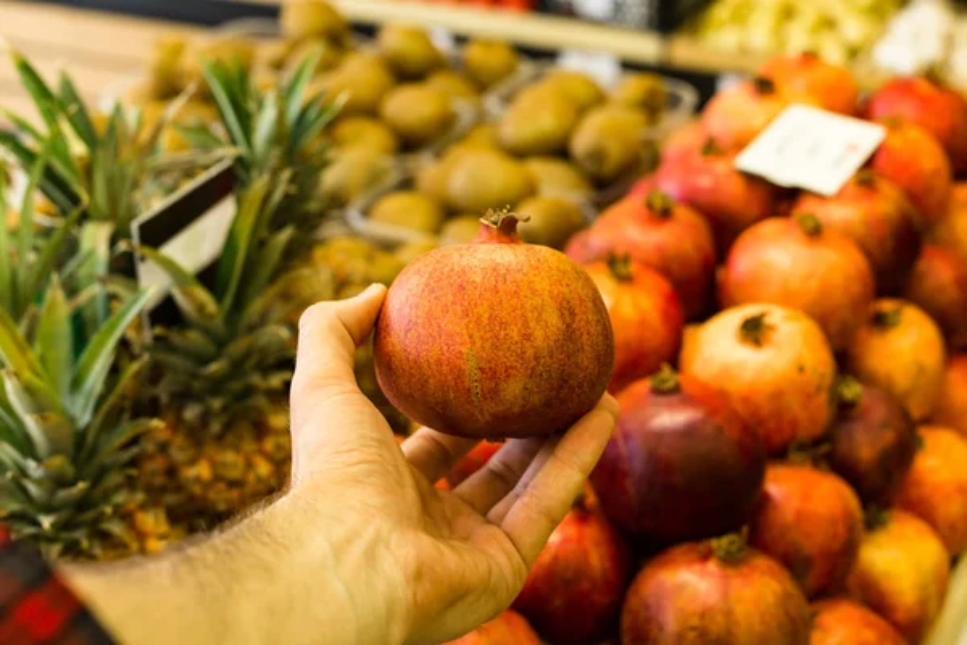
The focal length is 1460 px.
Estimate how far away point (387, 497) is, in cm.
57.3
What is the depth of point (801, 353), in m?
0.71
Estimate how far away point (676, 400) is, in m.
0.67
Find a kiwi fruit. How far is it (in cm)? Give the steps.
Pixel: (485, 181)
Opposite edges: (447, 184), (531, 179)
Size in pixels = √((531 − 447)² + (184 − 179)²) = 84 px
Real size ≈ 6.1 cm
Depth = focal length × real size ÷ size in pixels = 1460 × 6.1 ÷ 84 = 106.0 cm
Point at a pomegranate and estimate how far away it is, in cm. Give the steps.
Pixel: (492, 337)
Opposite edges: (376, 334), (611, 341)
Size in pixels = √((611 − 376)² + (341 − 334)²) = 235 px
Real size ≈ 9.1 cm
Depth = focal length × real size ÷ size in pixels = 1460 × 9.1 ÷ 235 = 56.5 cm
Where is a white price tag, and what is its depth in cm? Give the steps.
Pixel: (811, 149)
Opposite edges: (735, 160), (885, 136)
Size in pixels = √((885 − 735)² + (160 − 136)²) = 152 px
Real size ≈ 8.9 cm
Depth = focal length × real size ÷ size in pixels = 1460 × 8.9 ÷ 152 = 85.5 cm
